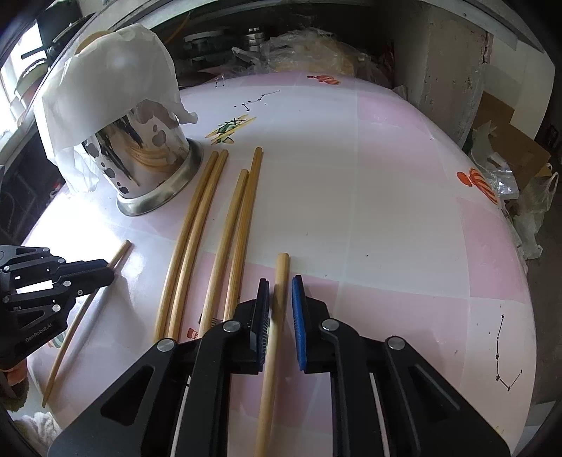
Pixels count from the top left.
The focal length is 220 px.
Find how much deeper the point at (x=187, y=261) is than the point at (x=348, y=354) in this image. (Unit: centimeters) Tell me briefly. Just about 8.2 cm.
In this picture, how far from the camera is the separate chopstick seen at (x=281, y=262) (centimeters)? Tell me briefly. Estimated at 13.7 cm.
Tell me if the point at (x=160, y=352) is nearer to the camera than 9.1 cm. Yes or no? Yes
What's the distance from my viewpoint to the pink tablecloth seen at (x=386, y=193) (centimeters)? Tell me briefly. Estimated at 16.0 cm.
